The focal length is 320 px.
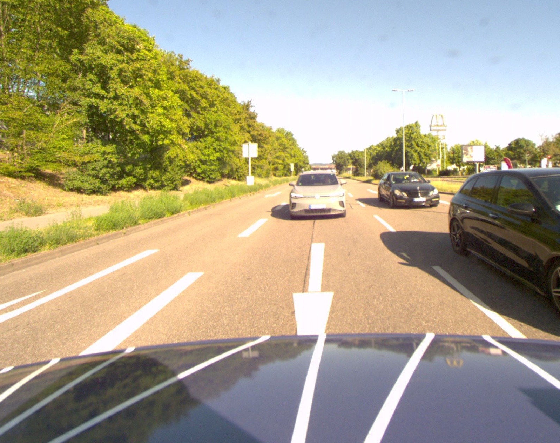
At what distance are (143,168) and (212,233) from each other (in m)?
11.3

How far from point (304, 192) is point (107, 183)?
1058 centimetres

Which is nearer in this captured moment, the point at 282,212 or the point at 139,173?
the point at 282,212

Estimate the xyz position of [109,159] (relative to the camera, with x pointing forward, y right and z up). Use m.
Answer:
(15.51, -7.63, 2.93)

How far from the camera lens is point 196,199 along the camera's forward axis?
14692 mm

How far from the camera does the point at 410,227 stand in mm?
8883

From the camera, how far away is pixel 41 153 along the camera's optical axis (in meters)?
14.5

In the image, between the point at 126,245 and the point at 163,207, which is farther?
the point at 163,207

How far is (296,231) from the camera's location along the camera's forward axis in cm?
923

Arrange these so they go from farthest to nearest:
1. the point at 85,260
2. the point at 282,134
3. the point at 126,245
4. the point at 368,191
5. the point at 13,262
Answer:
the point at 282,134 > the point at 368,191 > the point at 126,245 > the point at 85,260 > the point at 13,262

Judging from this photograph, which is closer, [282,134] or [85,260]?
[85,260]

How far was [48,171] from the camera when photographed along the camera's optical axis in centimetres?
1408

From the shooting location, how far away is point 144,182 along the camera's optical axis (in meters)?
20.2

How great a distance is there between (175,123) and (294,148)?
56730mm

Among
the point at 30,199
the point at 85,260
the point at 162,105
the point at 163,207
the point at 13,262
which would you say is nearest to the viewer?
the point at 13,262

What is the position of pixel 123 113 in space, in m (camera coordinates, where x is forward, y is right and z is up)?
(14.11, -6.55, 4.62)

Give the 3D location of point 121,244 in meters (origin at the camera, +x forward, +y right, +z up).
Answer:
(9.17, -4.02, -0.52)

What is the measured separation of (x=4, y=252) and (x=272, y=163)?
62.2 metres

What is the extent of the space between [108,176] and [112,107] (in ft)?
11.4

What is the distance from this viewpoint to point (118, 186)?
17639 millimetres

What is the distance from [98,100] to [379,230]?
13.8 metres

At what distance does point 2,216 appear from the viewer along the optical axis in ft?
37.4

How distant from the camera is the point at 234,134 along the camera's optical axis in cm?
3119
